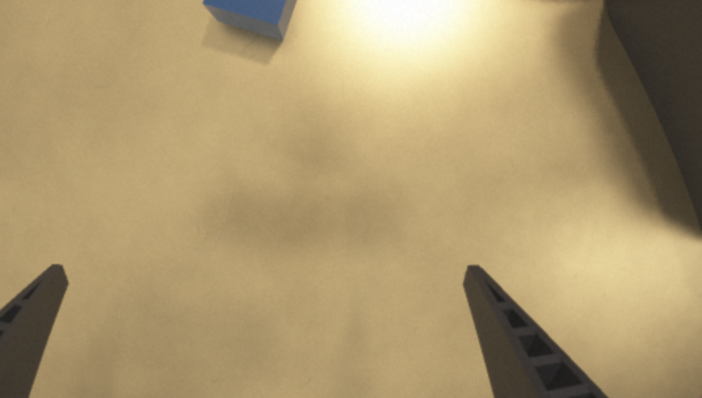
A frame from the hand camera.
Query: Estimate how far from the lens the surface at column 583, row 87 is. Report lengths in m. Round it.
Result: 0.23 m
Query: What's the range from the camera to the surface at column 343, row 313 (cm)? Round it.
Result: 23 cm
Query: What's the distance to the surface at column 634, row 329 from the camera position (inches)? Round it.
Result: 10 in
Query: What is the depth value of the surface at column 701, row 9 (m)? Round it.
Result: 0.16 m
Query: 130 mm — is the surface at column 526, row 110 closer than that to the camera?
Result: no
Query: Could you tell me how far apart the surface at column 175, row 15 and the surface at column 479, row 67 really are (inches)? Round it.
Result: 6 in
